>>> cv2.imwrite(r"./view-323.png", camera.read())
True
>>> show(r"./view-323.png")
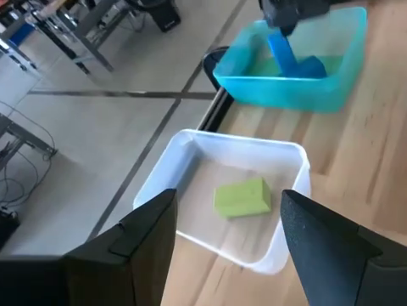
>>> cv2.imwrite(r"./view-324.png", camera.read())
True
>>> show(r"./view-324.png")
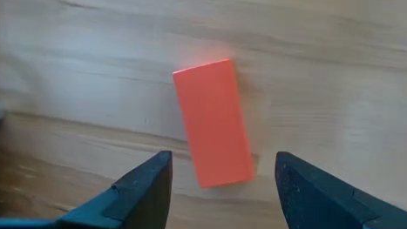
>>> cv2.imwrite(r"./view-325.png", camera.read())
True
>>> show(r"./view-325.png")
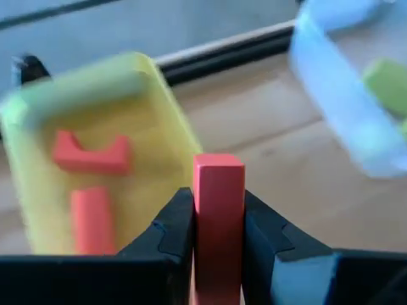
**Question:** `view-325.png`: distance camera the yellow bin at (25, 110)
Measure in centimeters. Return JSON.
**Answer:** {"result_cm": 23}

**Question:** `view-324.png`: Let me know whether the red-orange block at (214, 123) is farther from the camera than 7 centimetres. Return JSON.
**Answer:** {"result": true}

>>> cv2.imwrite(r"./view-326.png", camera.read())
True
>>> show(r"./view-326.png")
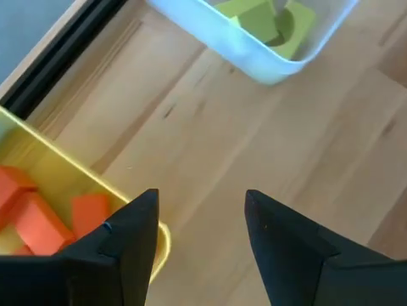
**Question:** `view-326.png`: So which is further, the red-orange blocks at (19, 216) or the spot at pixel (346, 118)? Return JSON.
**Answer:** {"result": "spot at pixel (346, 118)"}

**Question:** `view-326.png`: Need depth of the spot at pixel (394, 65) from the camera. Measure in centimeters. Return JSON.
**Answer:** {"result_cm": 28}

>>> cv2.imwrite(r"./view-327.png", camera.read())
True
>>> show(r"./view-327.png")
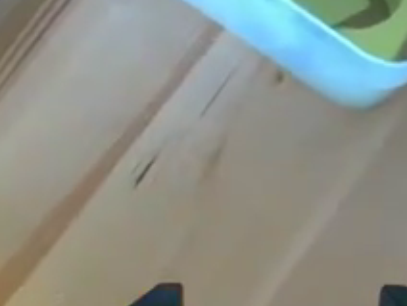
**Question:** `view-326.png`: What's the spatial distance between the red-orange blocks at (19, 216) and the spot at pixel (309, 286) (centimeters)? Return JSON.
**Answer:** {"result_cm": 24}

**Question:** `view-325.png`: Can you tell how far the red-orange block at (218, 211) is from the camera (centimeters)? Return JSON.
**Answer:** {"result_cm": 8}

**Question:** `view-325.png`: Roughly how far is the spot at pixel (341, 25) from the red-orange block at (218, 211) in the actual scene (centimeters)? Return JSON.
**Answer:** {"result_cm": 34}

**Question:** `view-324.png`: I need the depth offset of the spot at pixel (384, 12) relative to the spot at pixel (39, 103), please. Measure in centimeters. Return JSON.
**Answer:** {"result_cm": -3}

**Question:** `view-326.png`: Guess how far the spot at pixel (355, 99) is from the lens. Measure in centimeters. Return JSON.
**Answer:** {"result_cm": 27}

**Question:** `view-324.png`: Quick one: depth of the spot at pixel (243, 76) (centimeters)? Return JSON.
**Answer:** {"result_cm": 14}

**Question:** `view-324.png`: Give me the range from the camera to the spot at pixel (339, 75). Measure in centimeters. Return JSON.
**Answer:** {"result_cm": 14}

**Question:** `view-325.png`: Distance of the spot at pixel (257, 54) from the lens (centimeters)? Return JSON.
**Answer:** {"result_cm": 32}

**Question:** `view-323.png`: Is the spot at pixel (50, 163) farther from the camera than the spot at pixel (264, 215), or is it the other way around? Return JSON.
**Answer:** {"result": "spot at pixel (50, 163)"}

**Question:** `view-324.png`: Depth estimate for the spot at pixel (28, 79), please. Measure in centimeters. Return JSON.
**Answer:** {"result_cm": 16}

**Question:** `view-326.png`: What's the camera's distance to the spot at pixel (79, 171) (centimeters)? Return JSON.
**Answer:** {"result_cm": 25}

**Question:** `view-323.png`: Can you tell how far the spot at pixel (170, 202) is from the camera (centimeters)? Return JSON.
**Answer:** {"result_cm": 9}

